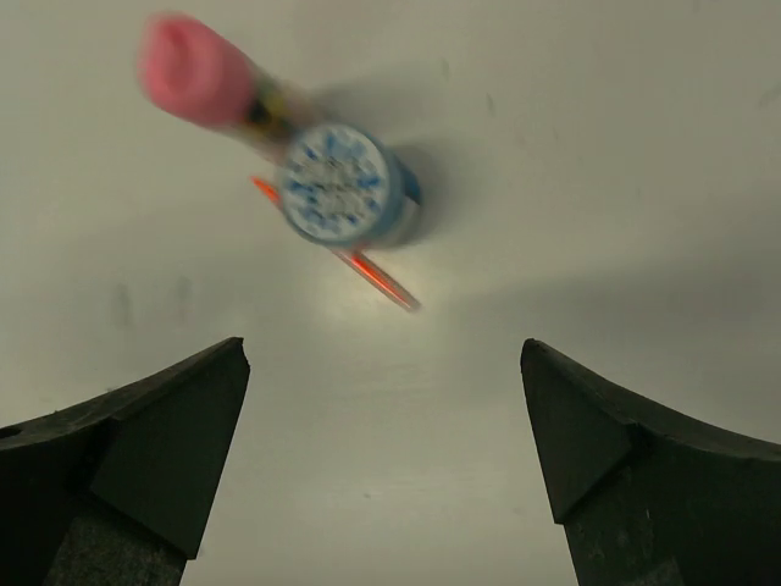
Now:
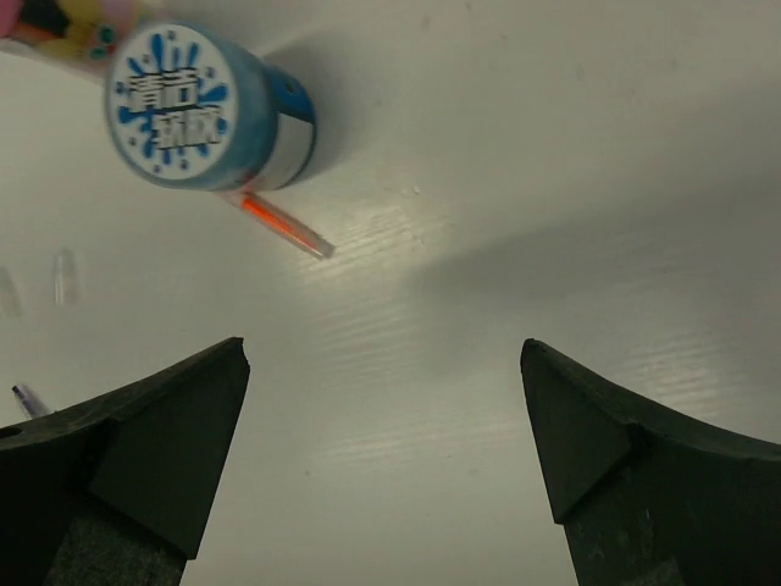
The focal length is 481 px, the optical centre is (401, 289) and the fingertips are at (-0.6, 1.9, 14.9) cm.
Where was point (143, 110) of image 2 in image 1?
[309, 185]
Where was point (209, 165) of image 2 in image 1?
[357, 232]
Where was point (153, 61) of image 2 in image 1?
[324, 150]
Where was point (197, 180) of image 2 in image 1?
[342, 241]
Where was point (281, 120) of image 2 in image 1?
[406, 202]
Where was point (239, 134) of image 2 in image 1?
[384, 213]
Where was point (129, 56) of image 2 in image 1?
[305, 144]
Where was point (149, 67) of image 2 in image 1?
[320, 154]
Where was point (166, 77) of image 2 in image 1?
[333, 163]
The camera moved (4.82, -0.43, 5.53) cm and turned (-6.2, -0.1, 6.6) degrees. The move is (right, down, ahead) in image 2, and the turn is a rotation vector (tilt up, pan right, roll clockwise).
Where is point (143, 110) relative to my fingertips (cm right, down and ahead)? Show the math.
Same point in image 1: (309, 185)
Lens distortion: small
With the camera's turn undone = (309, 185) rotated by (6.2, 0.1, -6.6) degrees = (293, 141)
Parallax in x = 293 − 143 = 150 px
Pixels from centre = 293 − 401 = -108 px
Depth = (focal length × move right − pixels from centre × move ahead) ÷ parallax = (481 × 4.82 − (-108) × 5.53) ÷ 150 = (2318.42 − (-597.24)) ÷ 150 = 2915.66 ÷ 150 = 19.4 cm
Right of the camera ≈ -10.5 cm
Down from the camera ≈ -7.4 cm
Offset = (right, down, depth) − fingertips = (-10.5, -7.4, 19.4) − (-0.6, 1.9, 14.9) = (-9.9, -9.3, 4.5) cm
If I closed now, would that point be between the fingertips? no
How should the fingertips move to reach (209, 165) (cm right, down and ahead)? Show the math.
Same point in image 1: (357, 232)
Lens distortion: small
With the camera's turn undone = (357, 232) rotated by (6.2, 0.1, -6.6) degrees = (348, 184)
Parallax in x = 348 − 209 = 139 px
Pixels from centre = 348 − 401 = -53 px
Depth = (focal length × move right − pixels from centre × move ahead) ÷ parallax = (481 × 4.82 − (-53) × 5.53) ÷ 139 = (2318.42 − (-293.09)) ÷ 139 = 2611.51 ÷ 139 = 18.8 cm
Right of the camera = (x − centre x) × depth ÷ focal length = (209 − 401) × 18.8 ÷ 481 = -7.5 cm
Down from the camera = (y − centre y) × depth ÷ focal length = (165 − 289) × 18.8 ÷ 481 = -4.8 cm
Offset = (right, down, depth) − fingertips = (-7.5, -4.8, 18.8) − (-0.6, 1.9, 14.9) = (-6.9, -6.7, 3.9) cm
If I closed now, would that point be between the fingertips? no
